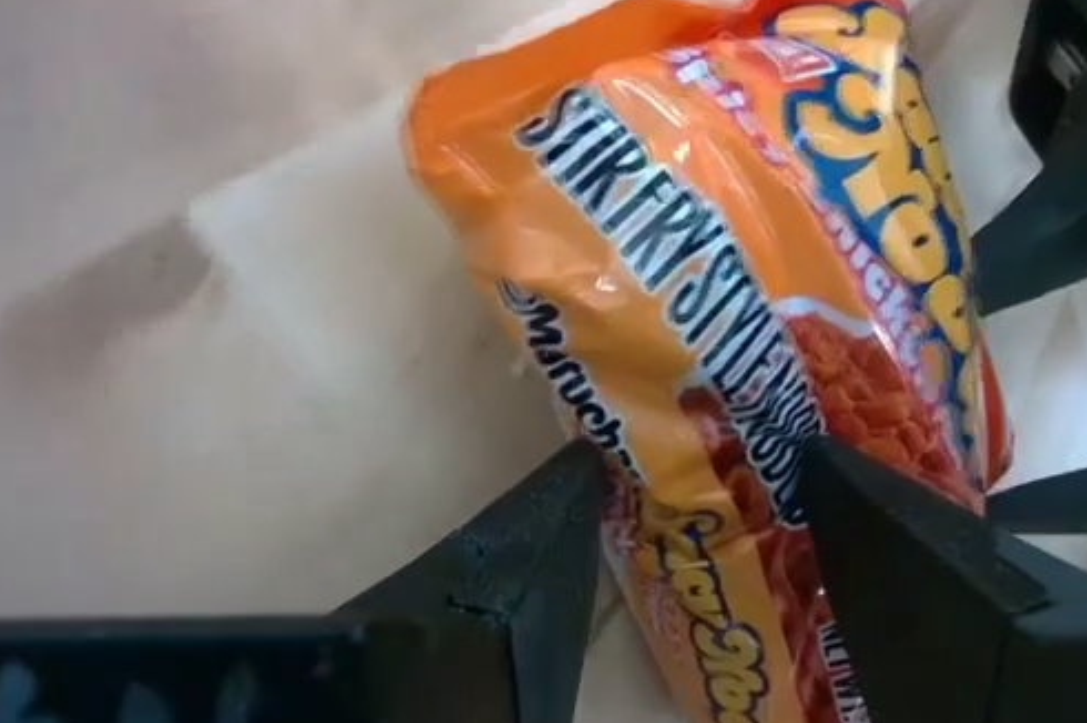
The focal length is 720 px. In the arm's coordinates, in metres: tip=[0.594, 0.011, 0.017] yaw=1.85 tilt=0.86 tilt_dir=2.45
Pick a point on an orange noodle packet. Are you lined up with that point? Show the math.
Orange noodle packet: pixel (713, 262)
Where the gripper would land if lowered vertically: (709, 469)
Error right in the picture ≈ -0.010 m
Error up in the picture ≈ 0.029 m
Picture right, in the arm's axes = (cos(yaw), sin(yaw)) = (cos(1.85), sin(1.85)) = (-0.276, 0.961)
Picture up, in the arm's axes = (-sin(yaw), cos(yaw)) = (-0.961, -0.276)
Move = error right * picture right + error up * picture up = -0.010 * (-0.276, 0.961) + 0.029 * (-0.961, -0.276) = (-0.025, -0.018) m
Target = tip + move = (0.594, 0.011) + (-0.025, -0.018) = (0.569, -0.007) m
Length of the move = sqrt((-0.025)^2 + (-0.018)^2) = 0.031 m
Lined up (within 0.02 m)? 0.031 >= 0.02, so no
